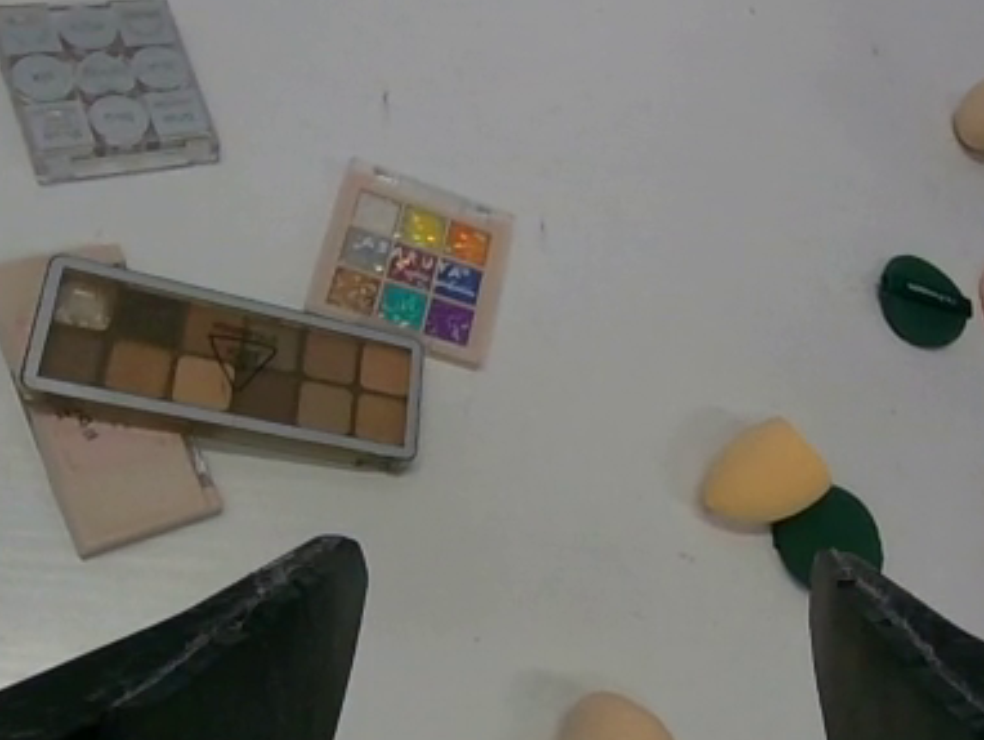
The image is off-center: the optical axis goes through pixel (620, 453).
camera frame is x right, y down, z forward. where is the stray palette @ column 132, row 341, in inches? Answer: (-6.4, -1.5, 13.3)
Find the displacement vector from the gripper fingertips to the green disc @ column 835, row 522, in inches, with components along the camera axes, x right, y down, z forward. Answer: (3.9, 0.5, 11.5)
